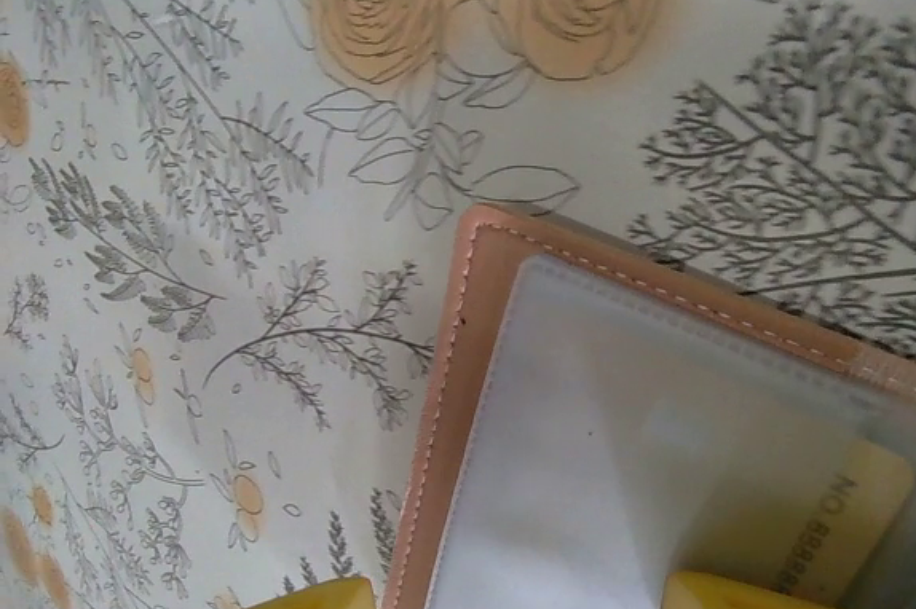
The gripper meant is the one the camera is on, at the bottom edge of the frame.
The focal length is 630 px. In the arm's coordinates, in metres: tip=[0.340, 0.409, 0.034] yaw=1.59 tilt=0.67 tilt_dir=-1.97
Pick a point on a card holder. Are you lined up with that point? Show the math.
Card holder: at (439, 464)
Going straight down, the gripper lands at: (560, 575)
Gap right in the picture ≈ -0.029 m
Gap up in the picture ≈ 0.013 m
Picture right, in the arm's axes = (cos(yaw), sin(yaw)) = (cos(1.59), sin(1.59)) = (-0.019, 1.000)
Picture up, in the arm's axes = (-sin(yaw), cos(yaw)) = (-1.000, -0.019)
Move = gap right × picture right + gap up × picture up = -0.029 × (-0.019, 1.000) + 0.013 × (-1.000, -0.019) = (-0.012, -0.029) m
Goal = tip + move = (0.340, 0.409) + (-0.012, -0.029) = (0.328, 0.380) m
Distance to move = √((-0.012)² + (-0.029)²) = 0.031 m
Lined up (within 0.02 m)? 0.031 ≥ 0.02, so no
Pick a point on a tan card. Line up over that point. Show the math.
Tan card: at (837, 520)
Going straight down, the gripper lands at: (560, 575)
Gap right in the picture ≈ 0.038 m
Gap up in the picture ≈ 0.018 m
Picture right, in the arm's axes = (cos(yaw), sin(yaw)) = (cos(1.59), sin(1.59)) = (-0.019, 1.000)
Picture up, in the arm's axes = (-sin(yaw), cos(yaw)) = (-1.000, -0.019)
Move = gap right × picture right + gap up × picture up = 0.038 × (-0.019, 1.000) + 0.018 × (-1.000, -0.019) = (-0.019, 0.038) m
Goal = tip + move = (0.340, 0.409) + (-0.019, 0.038) = (0.321, 0.447) m
Distance to move = √((-0.019)² + 0.038²) = 0.042 m
Lined up before moving (within 0.02 m)? 0.042 ≥ 0.02, so no
